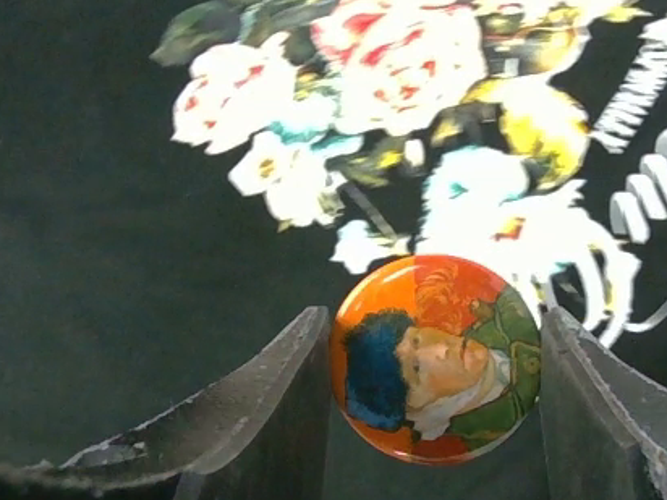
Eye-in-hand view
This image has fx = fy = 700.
Q1. Which is nearer to us in this shot, the shirt at [55, 143] or the brooch at [436, 358]?
[A] the brooch
[B] the shirt
A1. A

Q2. The point at [470, 410] — depth?
[A] 75 millimeters
[B] 420 millimeters
[C] 133 millimeters
[D] 236 millimeters
A2. C

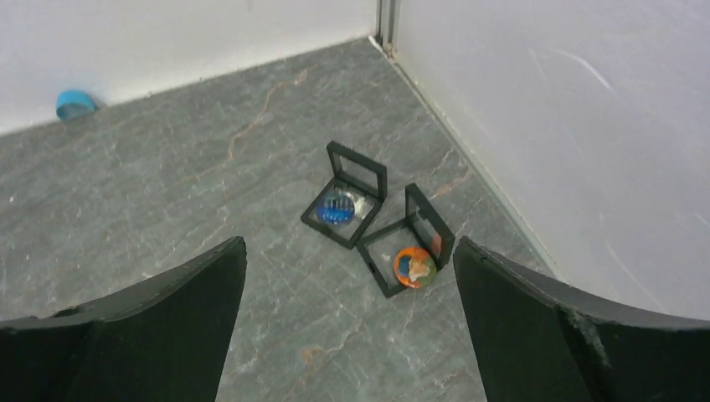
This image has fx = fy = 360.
Q3. Which is nearer to us in this shot, the point at [237, 290] or the open black case at [357, 157]?
[A] the point at [237, 290]
[B] the open black case at [357, 157]
A3. A

Q4. The point at [100, 248] — depth?
[A] 215 millimeters
[B] 114 millimeters
[C] 405 millimeters
A4. C

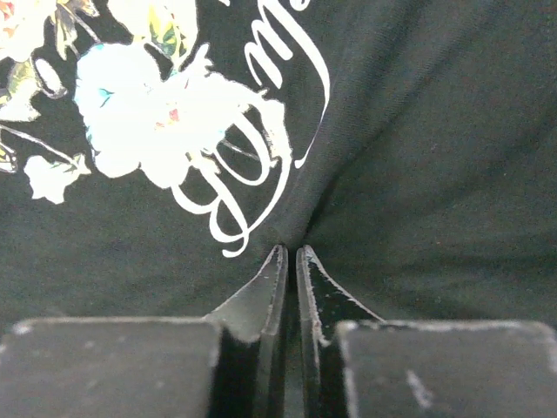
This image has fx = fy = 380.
Q5. The point at [75, 157] — depth?
[A] 241 millimeters
[B] 154 millimeters
A5. B

